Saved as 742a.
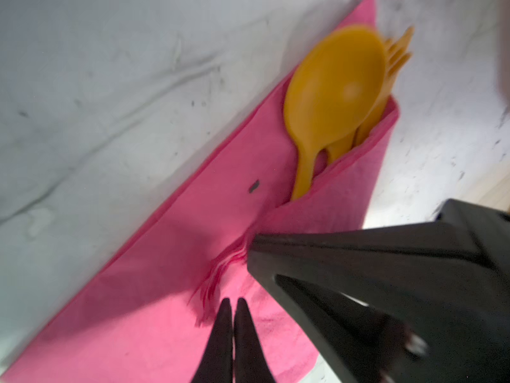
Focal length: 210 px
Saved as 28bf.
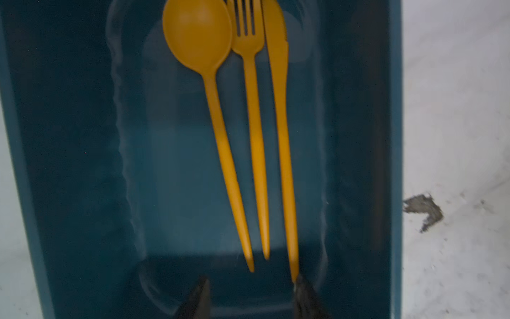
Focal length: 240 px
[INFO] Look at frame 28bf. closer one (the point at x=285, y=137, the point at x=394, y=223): point at x=394, y=223
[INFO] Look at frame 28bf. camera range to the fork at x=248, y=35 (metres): 0.152
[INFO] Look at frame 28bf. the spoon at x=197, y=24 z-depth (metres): 0.140
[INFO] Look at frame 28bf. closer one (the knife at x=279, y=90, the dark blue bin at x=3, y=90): dark blue bin
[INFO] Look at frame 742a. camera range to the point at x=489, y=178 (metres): 0.275
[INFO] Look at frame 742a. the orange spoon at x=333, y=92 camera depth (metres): 0.089
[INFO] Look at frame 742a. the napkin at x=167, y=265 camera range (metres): 0.088
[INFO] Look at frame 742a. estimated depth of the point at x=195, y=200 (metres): 0.085
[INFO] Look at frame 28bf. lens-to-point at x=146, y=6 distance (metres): 0.149
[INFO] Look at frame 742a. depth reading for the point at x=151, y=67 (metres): 0.064
